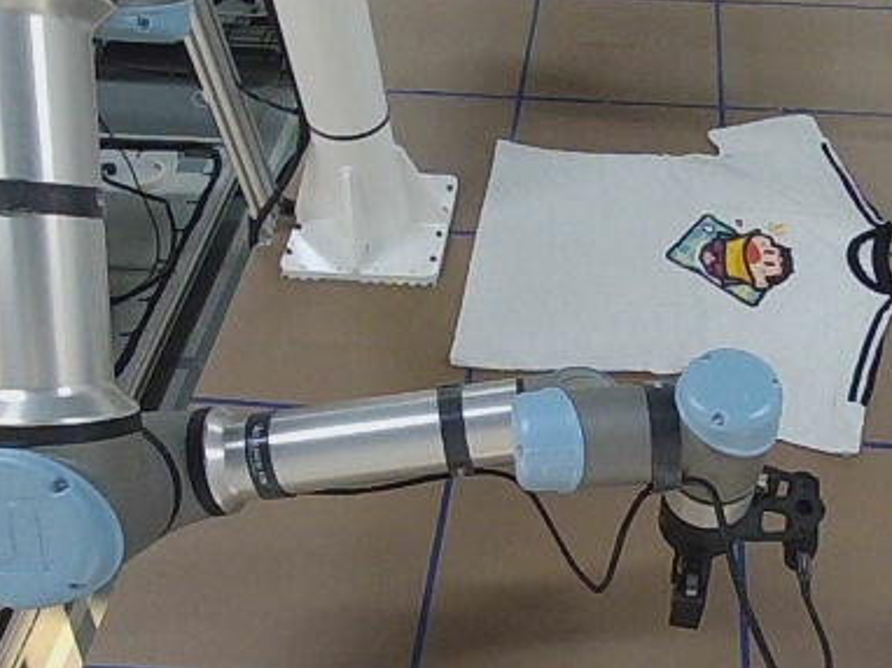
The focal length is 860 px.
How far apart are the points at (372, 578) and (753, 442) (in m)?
0.656
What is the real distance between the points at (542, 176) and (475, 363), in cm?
45.8
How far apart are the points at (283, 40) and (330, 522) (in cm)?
65.3
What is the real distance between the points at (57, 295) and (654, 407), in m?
0.408
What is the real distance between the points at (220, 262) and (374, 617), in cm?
196.8
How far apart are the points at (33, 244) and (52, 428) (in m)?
0.120
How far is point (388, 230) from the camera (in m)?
1.438
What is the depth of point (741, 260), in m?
1.446
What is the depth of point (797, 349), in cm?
132.6
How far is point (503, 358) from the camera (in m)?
1.313
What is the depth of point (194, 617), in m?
1.076
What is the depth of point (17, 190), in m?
0.547
